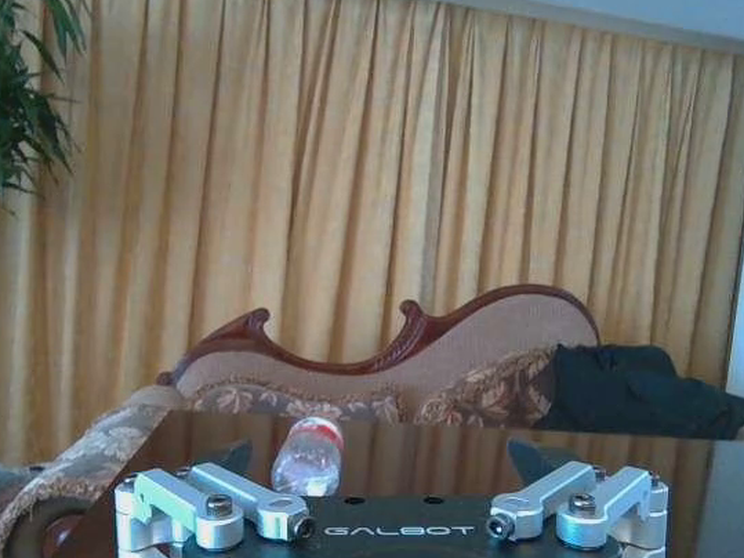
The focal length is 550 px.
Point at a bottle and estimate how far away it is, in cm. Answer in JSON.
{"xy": [307, 464], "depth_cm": 52.7}
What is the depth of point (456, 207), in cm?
262.1
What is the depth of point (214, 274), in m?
2.473
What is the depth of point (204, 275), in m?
2.467
